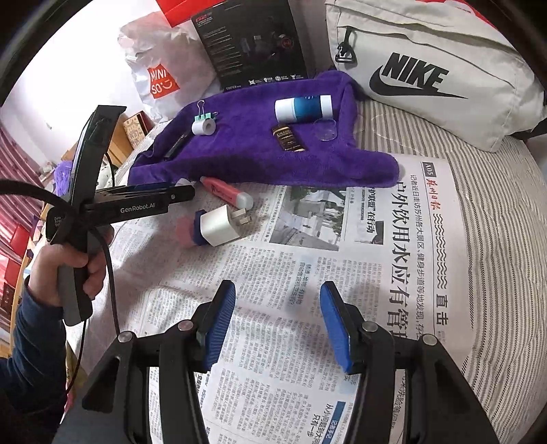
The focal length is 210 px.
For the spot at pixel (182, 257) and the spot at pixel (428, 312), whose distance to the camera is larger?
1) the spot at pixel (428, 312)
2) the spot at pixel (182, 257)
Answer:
2
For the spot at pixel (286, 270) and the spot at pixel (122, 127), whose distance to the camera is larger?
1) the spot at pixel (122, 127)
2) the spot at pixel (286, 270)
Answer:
1
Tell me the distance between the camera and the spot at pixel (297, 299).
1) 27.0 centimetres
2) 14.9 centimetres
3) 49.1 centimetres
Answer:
2
